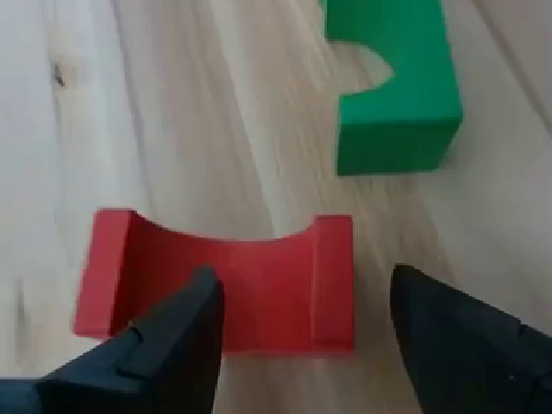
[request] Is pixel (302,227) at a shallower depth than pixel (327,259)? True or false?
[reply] False.
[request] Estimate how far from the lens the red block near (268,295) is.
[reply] Approx. 4.3 in.
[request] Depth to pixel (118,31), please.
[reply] Approx. 6.4 in.
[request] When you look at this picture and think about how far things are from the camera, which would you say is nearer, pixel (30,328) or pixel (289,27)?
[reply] Pixel (30,328).
